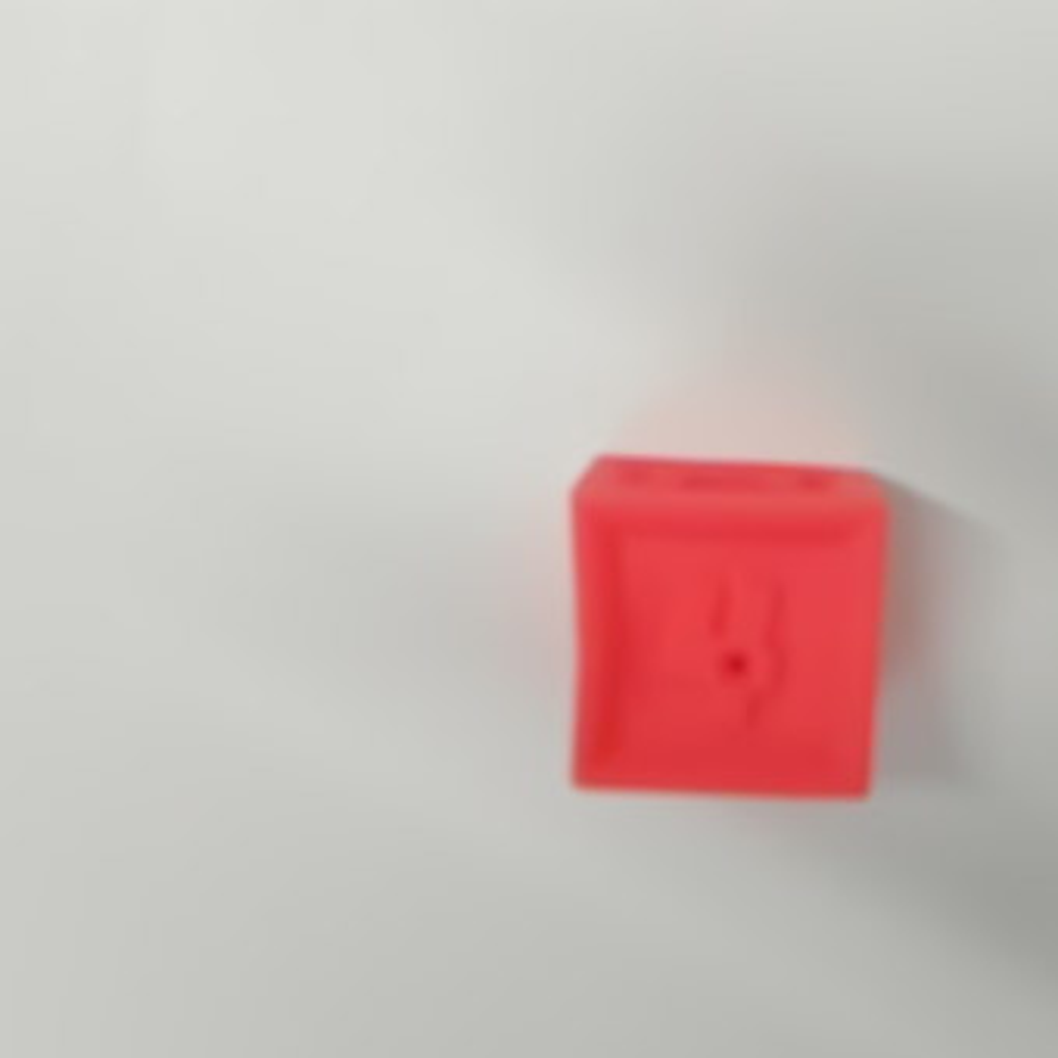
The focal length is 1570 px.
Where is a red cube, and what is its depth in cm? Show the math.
Position in the image: (732, 577)
Edge pixels: (718, 792), (732, 466)
Apparent size = sqrt((732 - 718)^2 + (792 - 466)^2) = 326 px
Actual size ≈ 6.0 cm
Distance = focal length * actual size / apparent size = 1570 * 6.0 / 326 = 28.9 cm
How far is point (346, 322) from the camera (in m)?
0.301
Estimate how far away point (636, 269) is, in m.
0.298
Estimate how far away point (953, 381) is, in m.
0.304
